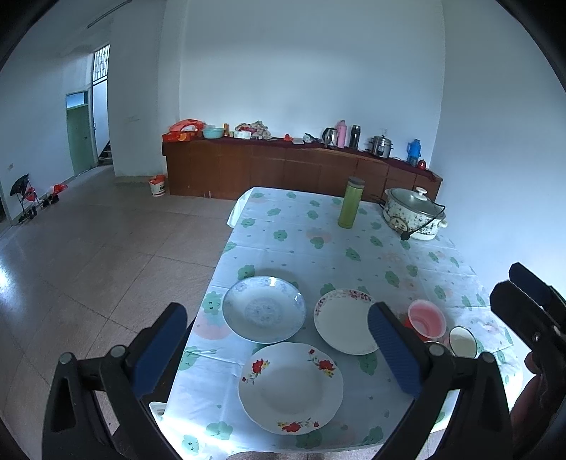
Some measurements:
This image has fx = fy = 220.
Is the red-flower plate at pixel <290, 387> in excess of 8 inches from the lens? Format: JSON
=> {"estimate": true}
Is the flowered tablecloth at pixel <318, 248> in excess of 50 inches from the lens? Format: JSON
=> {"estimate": false}
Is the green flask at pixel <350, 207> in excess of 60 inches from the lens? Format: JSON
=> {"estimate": false}
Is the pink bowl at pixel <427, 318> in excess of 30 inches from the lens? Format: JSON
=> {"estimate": false}
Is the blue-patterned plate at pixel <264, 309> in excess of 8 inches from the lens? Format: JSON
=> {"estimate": true}
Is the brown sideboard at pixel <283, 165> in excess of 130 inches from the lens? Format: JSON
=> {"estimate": false}
